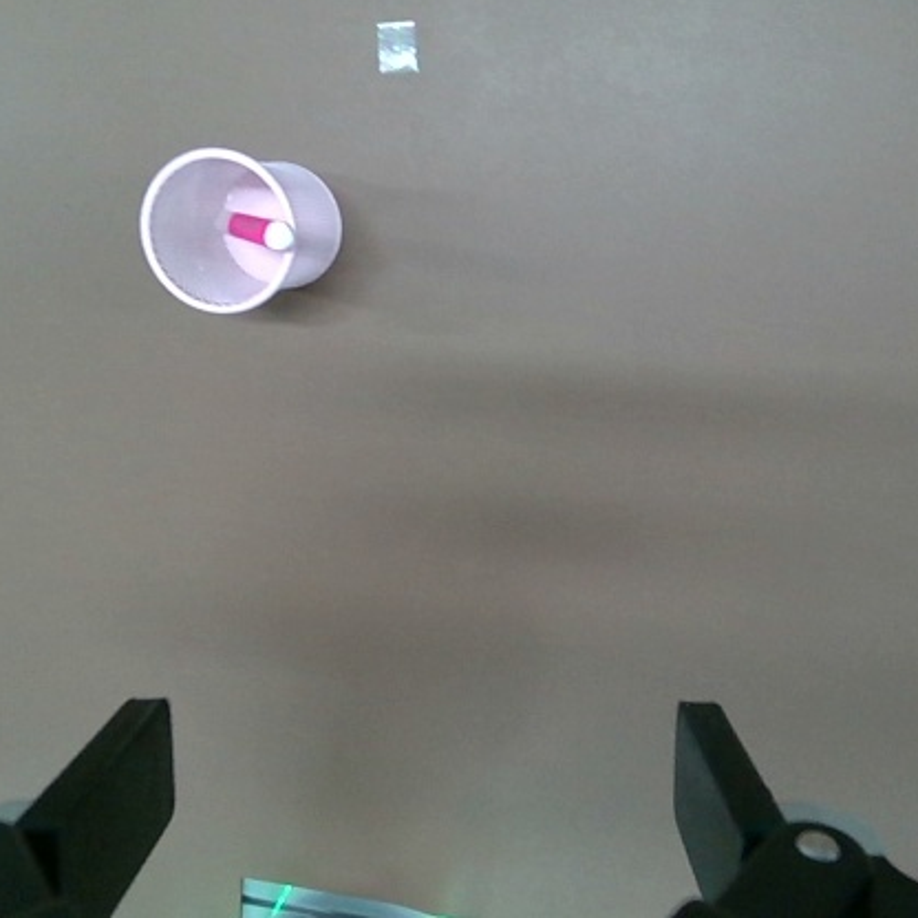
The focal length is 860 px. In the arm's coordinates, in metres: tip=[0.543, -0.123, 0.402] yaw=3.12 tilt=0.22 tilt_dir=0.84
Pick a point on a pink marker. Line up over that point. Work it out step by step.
Pink marker: at (257, 230)
Going straight down, the gripper lands at: (556, 334)
Error right in the picture ≈ -0.190 m
Error up in the picture ≈ 0.071 m
Picture right, in the arm's axes = (cos(yaw), sin(yaw)) = (cos(3.12), sin(3.12)) = (-1.000, 0.022)
Picture up, in the arm's axes = (-sin(yaw), cos(yaw)) = (-0.022, -1.000)
Move = error right × picture right + error up × picture up = -0.190 × (-1.000, 0.022) + 0.071 × (-0.022, -1.000) = (0.188, -0.075) m
Goal = tip + move = (0.543, -0.123) + (0.188, -0.075) = (0.731, -0.198) m
Distance to move = √(0.188² + (-0.075)²) = 0.202 m
Lined up already (within 0.02 m)? 0.202 ≥ 0.02, so no
